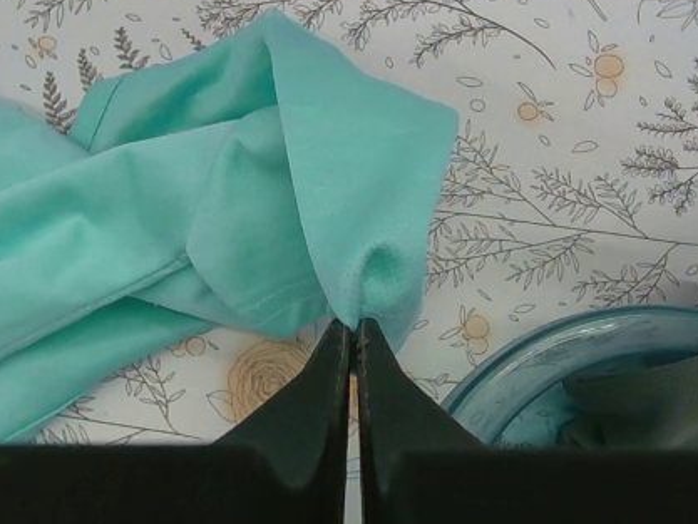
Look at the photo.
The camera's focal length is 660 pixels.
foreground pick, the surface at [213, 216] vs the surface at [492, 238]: the surface at [213, 216]
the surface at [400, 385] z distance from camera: 102 mm
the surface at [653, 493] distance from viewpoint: 32 mm
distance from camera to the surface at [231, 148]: 214 mm
